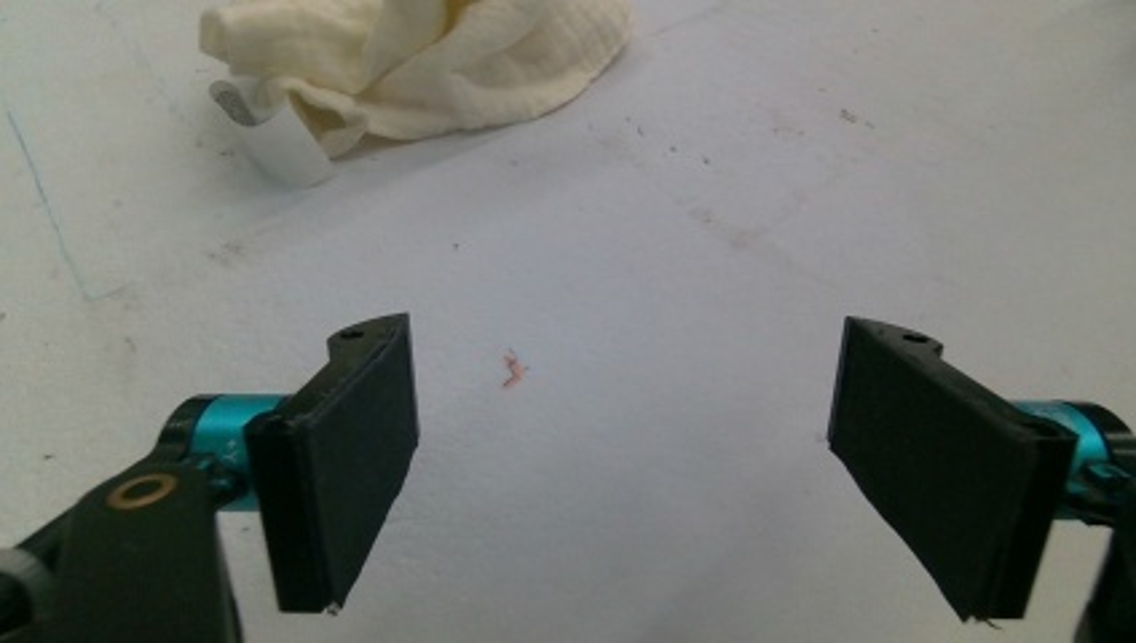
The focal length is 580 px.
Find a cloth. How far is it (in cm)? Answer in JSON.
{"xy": [430, 62], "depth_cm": 21.6}
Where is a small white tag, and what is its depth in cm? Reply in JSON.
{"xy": [274, 132], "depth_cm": 20.0}
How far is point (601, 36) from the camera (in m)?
0.258
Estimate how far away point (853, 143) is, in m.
0.242
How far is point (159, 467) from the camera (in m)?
0.065
